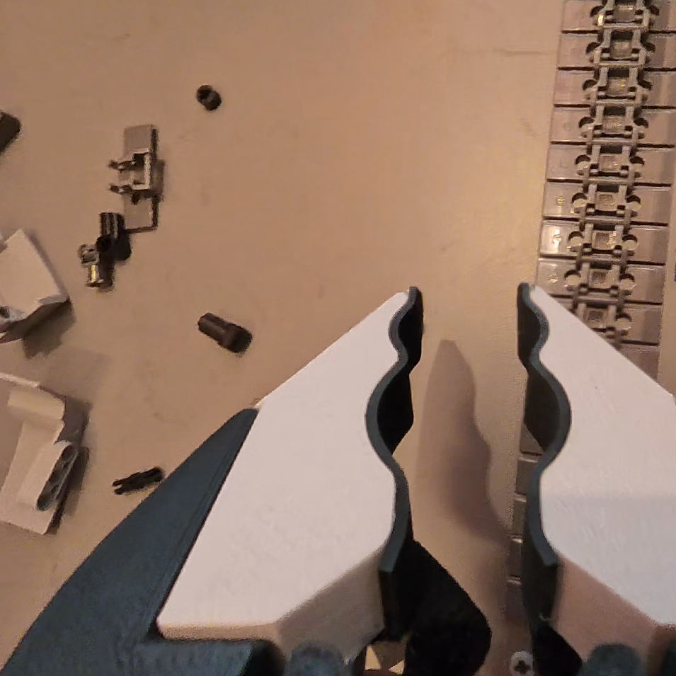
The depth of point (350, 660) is 2.9 in.
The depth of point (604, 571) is 2.4 in.
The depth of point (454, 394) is 6.9 in.
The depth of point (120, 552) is 3.1 in.
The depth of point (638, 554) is 2.5 in.
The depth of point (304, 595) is 2.6 in.
